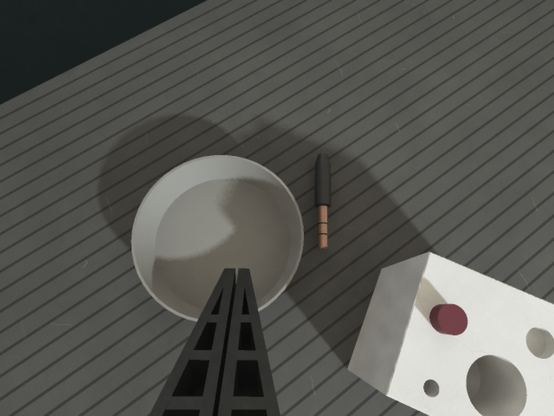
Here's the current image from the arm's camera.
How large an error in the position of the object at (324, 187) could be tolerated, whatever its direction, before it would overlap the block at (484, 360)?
Around 4 centimeters
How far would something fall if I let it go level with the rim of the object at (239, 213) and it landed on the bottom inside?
Around 3 centimeters
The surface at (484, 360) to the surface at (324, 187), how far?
Around 13 centimeters
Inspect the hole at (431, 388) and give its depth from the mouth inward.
Around 1 centimeter
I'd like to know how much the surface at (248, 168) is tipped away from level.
Around 81°
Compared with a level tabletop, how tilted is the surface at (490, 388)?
Around 90°
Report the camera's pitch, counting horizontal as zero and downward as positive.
Around 73°
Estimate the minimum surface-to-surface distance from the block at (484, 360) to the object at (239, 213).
Around 5 centimeters
